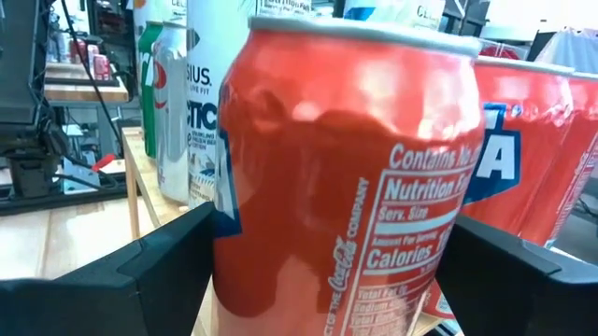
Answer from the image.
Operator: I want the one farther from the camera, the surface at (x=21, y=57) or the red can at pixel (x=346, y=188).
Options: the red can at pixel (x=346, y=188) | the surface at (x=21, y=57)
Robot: the surface at (x=21, y=57)
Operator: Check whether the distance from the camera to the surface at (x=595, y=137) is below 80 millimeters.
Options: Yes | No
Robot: No
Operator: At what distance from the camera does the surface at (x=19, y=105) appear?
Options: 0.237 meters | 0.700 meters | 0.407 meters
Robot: 0.407 meters
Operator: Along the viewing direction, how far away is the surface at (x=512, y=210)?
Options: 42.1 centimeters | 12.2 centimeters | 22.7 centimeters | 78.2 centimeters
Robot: 12.2 centimeters
